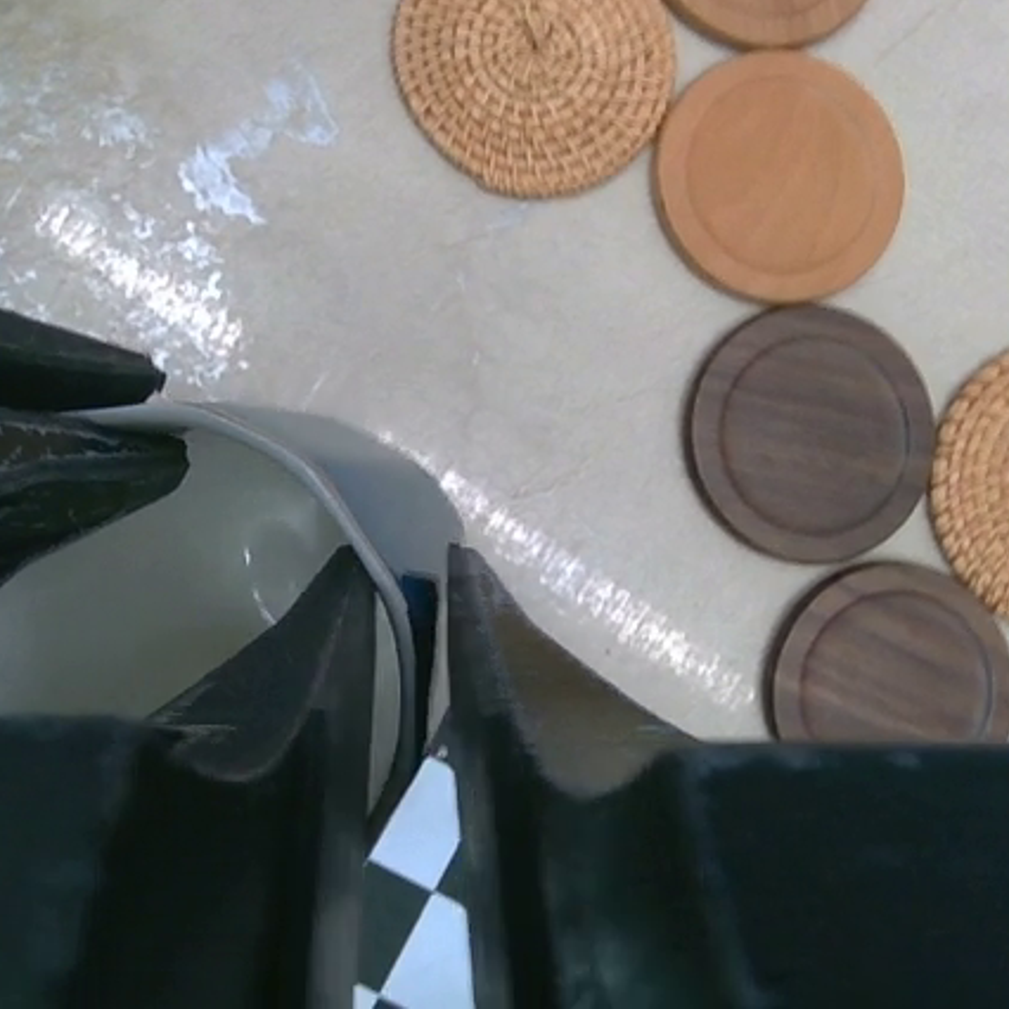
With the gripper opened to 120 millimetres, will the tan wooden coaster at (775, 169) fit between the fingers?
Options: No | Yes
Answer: Yes
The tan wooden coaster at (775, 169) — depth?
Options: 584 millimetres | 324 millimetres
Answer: 324 millimetres
